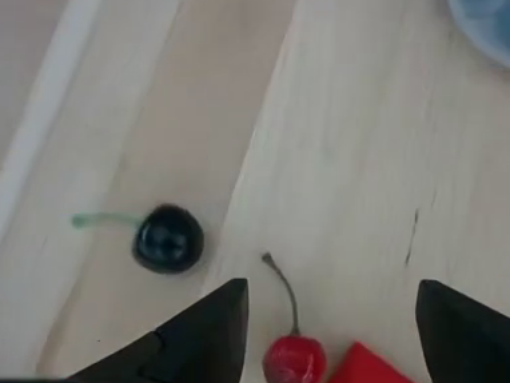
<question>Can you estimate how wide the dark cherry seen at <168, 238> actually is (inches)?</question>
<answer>about 0.9 in</answer>
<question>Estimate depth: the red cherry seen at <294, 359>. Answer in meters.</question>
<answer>about 0.145 m</answer>
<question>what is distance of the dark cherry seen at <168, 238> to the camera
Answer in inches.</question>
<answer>about 5.8 in</answer>
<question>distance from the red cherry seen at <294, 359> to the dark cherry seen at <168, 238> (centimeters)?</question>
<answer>about 5.9 cm</answer>
